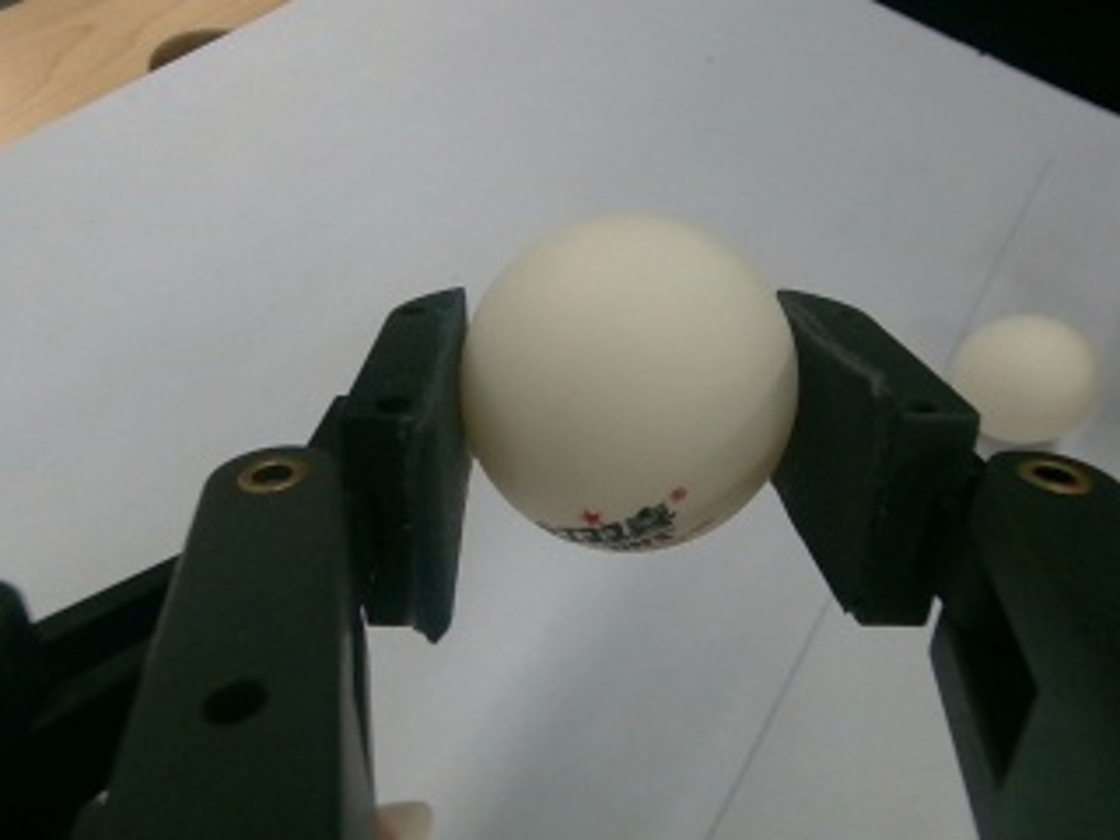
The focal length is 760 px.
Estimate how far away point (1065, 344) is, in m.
0.22
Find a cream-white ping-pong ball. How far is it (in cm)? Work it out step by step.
Position in the image: (1027, 358)
Endpoints: (994, 323), (1064, 432)
Apparent span = sqrt((1064 - 994)^2 + (432 - 323)^2) = 130 px
True span ≈ 3.8 cm
Depth = focal length * true span / apparent span = 760 * 3.8 / 130 = 22.2 cm
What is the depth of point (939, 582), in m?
0.08
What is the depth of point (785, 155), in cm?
31.3
